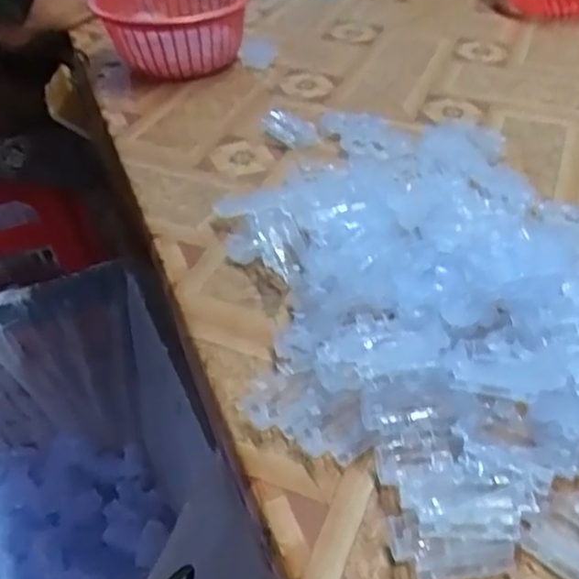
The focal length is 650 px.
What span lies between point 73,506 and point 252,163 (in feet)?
2.367

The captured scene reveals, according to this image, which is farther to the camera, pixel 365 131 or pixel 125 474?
pixel 125 474

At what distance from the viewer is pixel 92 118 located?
2.941 ft

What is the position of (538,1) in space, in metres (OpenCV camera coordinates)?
(0.350, -0.405, 0.906)

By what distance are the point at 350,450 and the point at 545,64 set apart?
23.96 inches

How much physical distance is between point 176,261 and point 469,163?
280 mm

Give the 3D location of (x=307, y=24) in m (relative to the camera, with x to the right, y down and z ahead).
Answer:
(0.028, -0.382, 0.963)

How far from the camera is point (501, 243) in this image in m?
0.420

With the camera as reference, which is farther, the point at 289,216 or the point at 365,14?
the point at 365,14

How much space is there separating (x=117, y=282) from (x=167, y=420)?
258 millimetres

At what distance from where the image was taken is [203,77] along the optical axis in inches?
31.81

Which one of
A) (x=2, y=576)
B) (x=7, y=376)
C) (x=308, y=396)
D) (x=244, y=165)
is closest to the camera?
(x=308, y=396)

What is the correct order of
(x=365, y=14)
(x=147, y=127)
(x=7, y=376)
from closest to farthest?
(x=147, y=127) < (x=365, y=14) < (x=7, y=376)

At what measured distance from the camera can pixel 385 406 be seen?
0.387m

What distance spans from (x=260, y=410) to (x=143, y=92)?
50.8 centimetres

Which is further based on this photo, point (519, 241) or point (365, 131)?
point (365, 131)

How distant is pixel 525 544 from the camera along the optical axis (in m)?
0.327

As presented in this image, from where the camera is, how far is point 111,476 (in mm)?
1155

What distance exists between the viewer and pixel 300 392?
1.376ft

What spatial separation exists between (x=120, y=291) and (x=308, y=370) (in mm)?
675

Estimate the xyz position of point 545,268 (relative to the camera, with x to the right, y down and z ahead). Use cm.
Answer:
(16.7, -1.4, 41.1)

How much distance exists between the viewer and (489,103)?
71.3cm

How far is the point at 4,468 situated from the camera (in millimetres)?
1148
